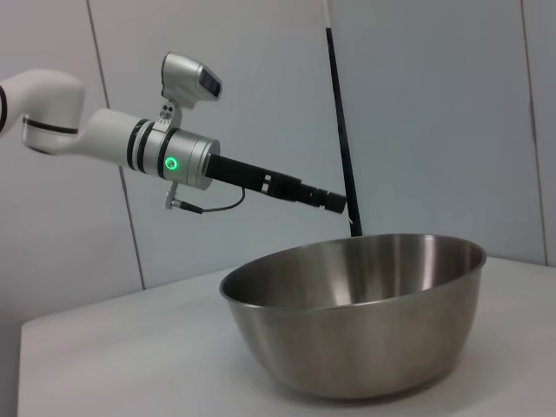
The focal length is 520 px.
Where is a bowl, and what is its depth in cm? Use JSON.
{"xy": [356, 317], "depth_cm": 36.0}
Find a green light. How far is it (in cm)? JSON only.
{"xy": [170, 162], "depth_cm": 53.4}
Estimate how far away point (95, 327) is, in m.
0.690
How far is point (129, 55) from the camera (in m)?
0.818
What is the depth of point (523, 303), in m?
0.552
